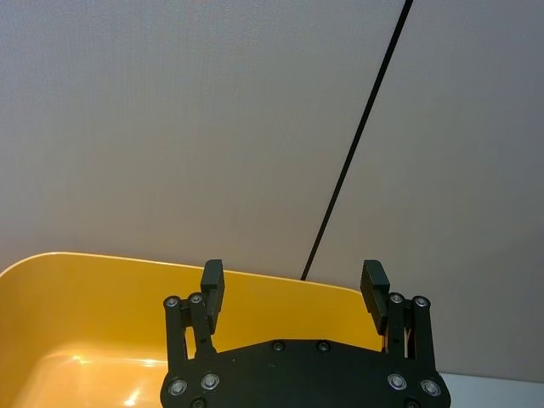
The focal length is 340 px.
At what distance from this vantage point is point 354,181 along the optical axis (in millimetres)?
236

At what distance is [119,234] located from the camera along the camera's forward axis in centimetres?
26.1

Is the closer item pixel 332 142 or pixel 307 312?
pixel 332 142

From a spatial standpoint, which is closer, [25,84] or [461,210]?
[25,84]

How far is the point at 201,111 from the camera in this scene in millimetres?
206

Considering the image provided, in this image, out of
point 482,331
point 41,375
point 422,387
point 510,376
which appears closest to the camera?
point 422,387

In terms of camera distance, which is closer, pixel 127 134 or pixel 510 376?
pixel 127 134

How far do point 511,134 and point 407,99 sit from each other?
0.077m

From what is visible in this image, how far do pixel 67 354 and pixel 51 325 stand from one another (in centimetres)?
3.8

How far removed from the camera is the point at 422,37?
18.2 centimetres

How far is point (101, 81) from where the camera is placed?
0.194 meters

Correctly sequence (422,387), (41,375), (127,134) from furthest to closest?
(41,375), (127,134), (422,387)

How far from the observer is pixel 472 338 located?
35.0cm

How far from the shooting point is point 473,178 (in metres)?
0.235

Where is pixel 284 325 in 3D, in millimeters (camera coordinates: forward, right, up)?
(313, 10, -114)

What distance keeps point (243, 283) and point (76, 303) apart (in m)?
0.142

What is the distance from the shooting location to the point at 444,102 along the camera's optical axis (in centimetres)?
20.3

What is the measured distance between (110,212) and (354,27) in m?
0.207

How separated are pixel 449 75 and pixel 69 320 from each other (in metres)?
0.344

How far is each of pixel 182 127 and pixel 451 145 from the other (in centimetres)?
17.7

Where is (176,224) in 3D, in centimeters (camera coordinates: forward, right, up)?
(25.7, -7.5, -1.6)

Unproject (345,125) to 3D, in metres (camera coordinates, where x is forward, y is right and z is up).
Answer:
(0.212, 0.046, 0.050)

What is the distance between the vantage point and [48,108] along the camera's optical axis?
202mm
